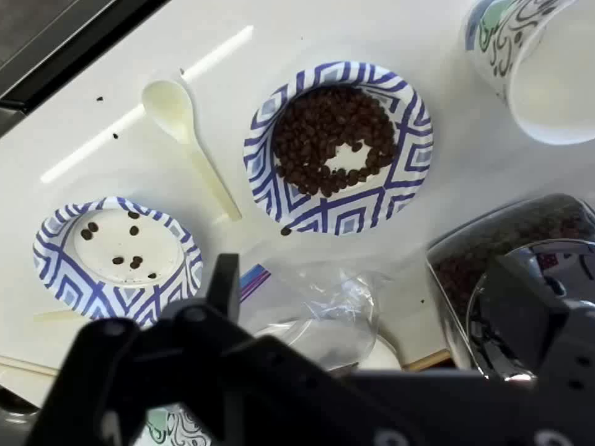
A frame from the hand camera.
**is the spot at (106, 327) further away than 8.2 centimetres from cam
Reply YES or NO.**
YES

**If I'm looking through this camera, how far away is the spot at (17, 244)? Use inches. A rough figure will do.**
17 inches from the camera.

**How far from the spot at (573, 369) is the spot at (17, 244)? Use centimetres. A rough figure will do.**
roughly 46 centimetres

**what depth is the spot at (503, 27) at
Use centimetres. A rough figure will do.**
Close to 28 centimetres.

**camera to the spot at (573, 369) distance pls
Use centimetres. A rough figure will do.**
About 9 centimetres from the camera.

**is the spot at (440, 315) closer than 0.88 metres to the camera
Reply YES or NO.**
YES

